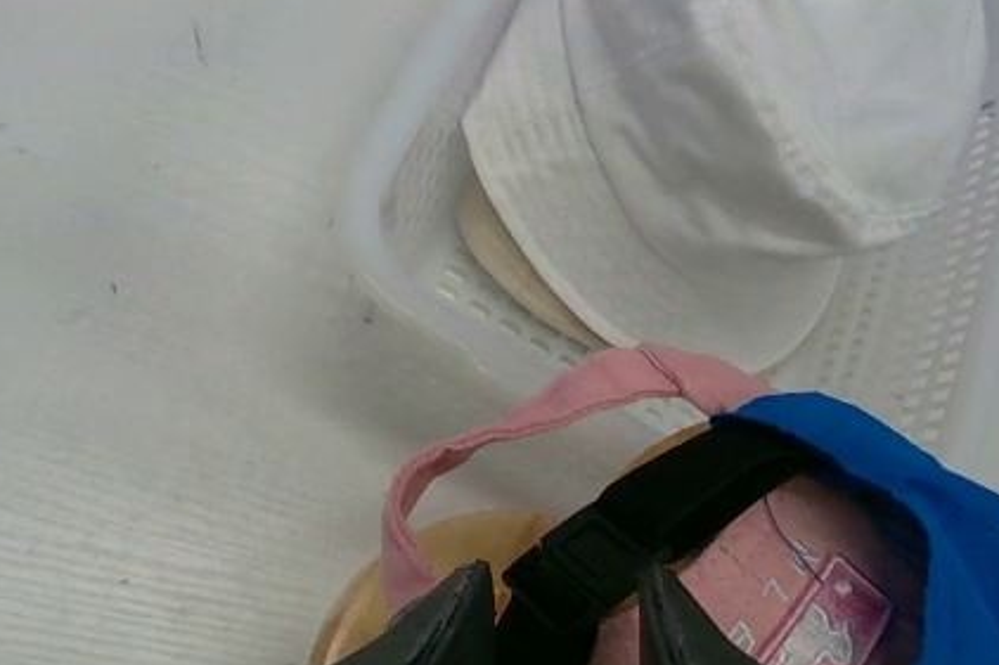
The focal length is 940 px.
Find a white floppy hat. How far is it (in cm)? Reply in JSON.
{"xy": [730, 98], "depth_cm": 32.0}
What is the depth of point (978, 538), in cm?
18.2
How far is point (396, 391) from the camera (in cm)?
38.9
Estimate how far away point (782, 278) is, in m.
0.402
